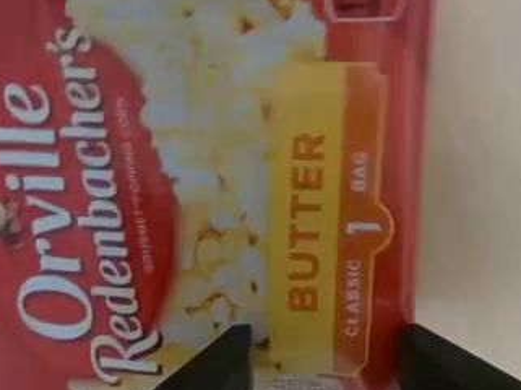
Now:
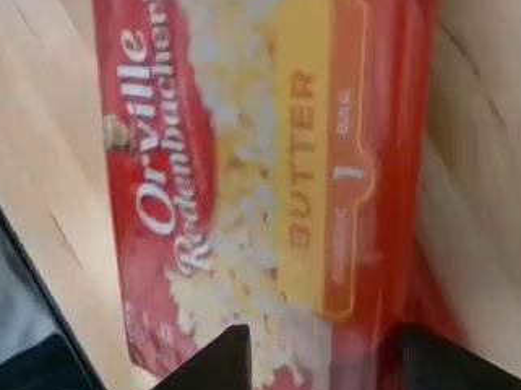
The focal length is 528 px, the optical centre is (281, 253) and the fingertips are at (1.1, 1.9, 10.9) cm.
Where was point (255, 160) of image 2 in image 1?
[240, 226]
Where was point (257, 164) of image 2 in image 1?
[242, 231]
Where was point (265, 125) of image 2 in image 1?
[255, 189]
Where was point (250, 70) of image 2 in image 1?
[238, 133]
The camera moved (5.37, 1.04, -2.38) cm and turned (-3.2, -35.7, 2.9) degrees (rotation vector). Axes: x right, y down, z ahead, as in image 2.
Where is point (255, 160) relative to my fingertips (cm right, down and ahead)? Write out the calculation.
Same point in image 1: (240, 226)
Lens distortion: small
Corrected for the turn = (240, 226) rotated by (3.2, 35.7, -2.9) degrees = (600, 181)
Disparity in x = 600 - 255 = 345 px
Pixels from centre = 600 - 281 = 319 px
Depth = (focal length × move right - pixels from centre × move ahead) / disparity = (528 × 5.37 - 319 × (-2.38)) / 345 = (2835.36 - (-759.22)) / 345 = 3594.58 / 345 = 10.4 cm
Right of the camera = (x - centre x) × depth / focal length = (255 - 281) × 10.4 / 528 = -0.5 cm
Down from the camera = (y - centre y) × depth / focal length = (160 - 253) × 10.4 / 528 = -1.8 cm
Offset = (right, down, depth) - fingertips = (-0.5, -1.8, 10.4) - (1.1, 1.9, 10.9) = (-1.6, -3.7, -0.5) cm
Between the fingers? no
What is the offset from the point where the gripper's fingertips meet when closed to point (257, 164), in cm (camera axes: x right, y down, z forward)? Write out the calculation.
Same point in image 1: (242, 231)
Lens distortion: small
Corrected for the turn = (242, 231) rotated by (3.2, 35.7, -2.9) degrees = (603, 187)
Disparity in x = 603 - 257 = 346 px
Pixels from centre = 603 - 281 = 322 px
Depth = (focal length × move right - pixels from centre × move ahead) / disparity = (528 × 5.37 - 322 × (-2.38)) / 346 = (2835.36 - (-766.36)) / 346 = 3601.72 / 346 = 10.4 cm
Right of the camera = (x - centre x) × depth / focal length = (257 - 281) × 10.4 / 528 = -0.5 cm
Down from the camera = (y - centre y) × depth / focal length = (164 - 253) × 10.4 / 528 = -1.8 cm
Offset = (right, down, depth) - fingertips = (-0.5, -1.8, 10.4) - (1.1, 1.9, 10.9) = (-1.6, -3.7, -0.5) cm
Between the fingers? no
